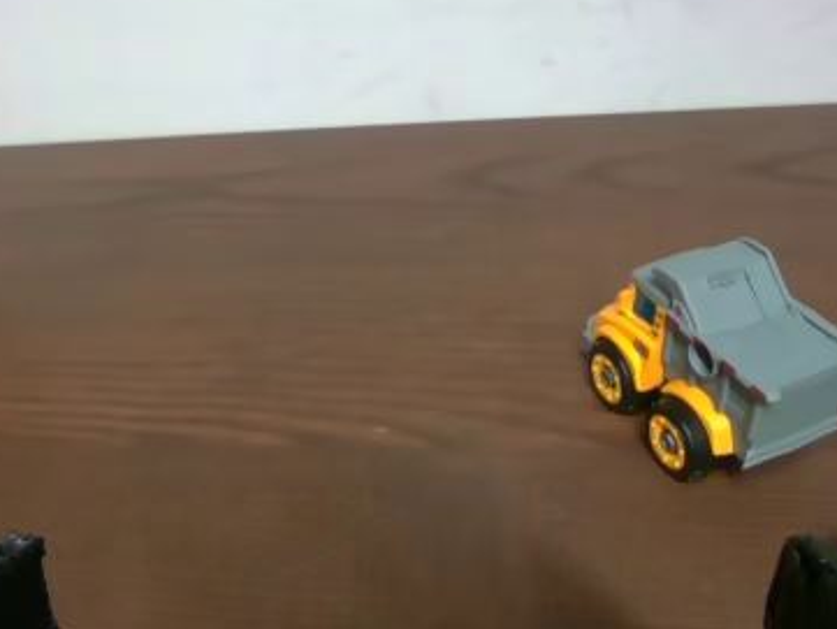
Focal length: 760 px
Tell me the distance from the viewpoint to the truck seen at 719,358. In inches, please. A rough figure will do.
10 inches

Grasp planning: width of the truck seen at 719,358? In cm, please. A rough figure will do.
9 centimeters

